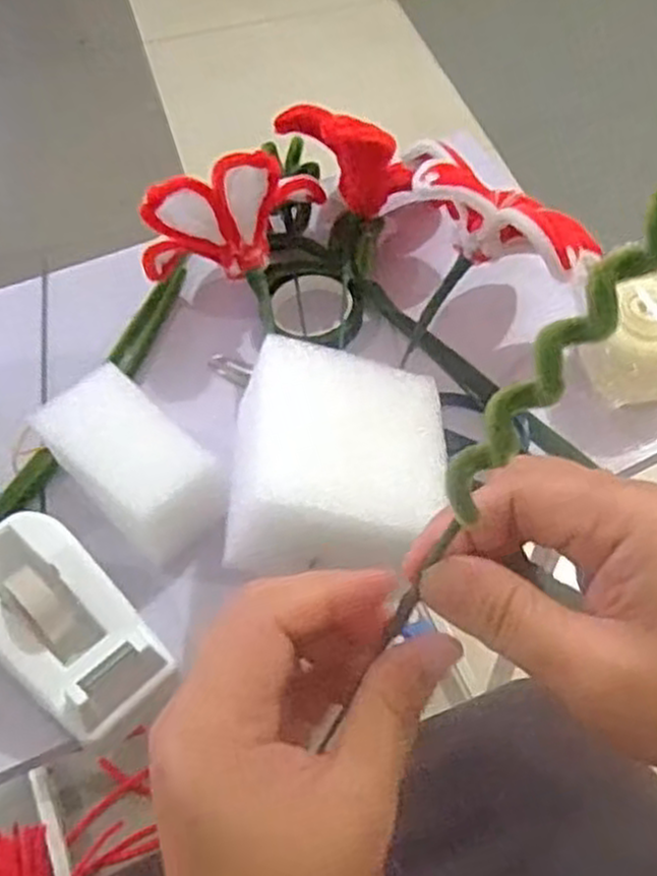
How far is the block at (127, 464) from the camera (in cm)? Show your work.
Edge pixels: (66, 389), (202, 535)
Real span ≈ 9.6 cm
Span in pixels = √((202 - 66)² + (535 - 389)²) = 200 px
Focal length ≈ 810 px
Depth = focal length · real span / span in pixels = 810 · 9.6 / 200 = 38.9 cm
